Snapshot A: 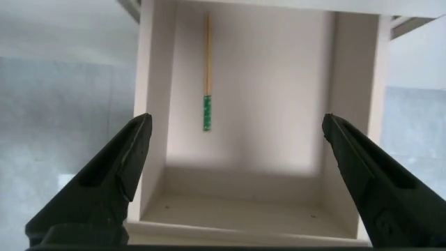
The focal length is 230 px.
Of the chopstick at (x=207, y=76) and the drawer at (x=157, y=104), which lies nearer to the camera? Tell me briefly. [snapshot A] The drawer is nearer the lens.
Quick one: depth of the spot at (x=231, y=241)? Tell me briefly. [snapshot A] Somewhere near 32.7 cm.
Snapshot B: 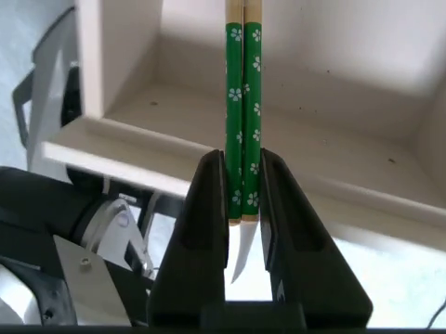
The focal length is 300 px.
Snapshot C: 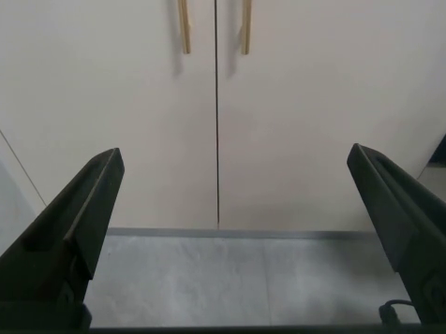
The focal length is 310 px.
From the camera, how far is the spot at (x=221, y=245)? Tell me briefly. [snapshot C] Maybe 81.5 cm.
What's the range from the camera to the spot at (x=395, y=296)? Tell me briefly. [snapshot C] That's 73.9 cm.
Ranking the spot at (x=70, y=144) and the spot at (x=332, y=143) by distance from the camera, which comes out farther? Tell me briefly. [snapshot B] The farther one is the spot at (x=332, y=143).
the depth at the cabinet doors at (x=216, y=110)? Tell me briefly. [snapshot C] I'd say 50.3 cm.
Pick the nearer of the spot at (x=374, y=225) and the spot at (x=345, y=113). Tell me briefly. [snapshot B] Should be the spot at (x=374, y=225).
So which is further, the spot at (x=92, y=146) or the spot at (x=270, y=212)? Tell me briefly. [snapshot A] The spot at (x=92, y=146), by depth.
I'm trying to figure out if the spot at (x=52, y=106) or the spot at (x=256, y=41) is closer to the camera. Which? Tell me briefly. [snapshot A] I'd say the spot at (x=256, y=41).
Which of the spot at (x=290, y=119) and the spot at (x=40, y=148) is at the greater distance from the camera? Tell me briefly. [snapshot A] I think the spot at (x=40, y=148).
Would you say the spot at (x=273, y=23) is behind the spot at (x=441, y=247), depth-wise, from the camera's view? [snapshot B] Yes
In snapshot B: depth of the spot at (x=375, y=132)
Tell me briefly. Roughly 36.2 cm from the viewpoint.
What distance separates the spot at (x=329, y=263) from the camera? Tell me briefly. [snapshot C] Roughly 78.9 cm.
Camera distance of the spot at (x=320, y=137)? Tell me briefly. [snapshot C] Somewhere near 54.2 cm.
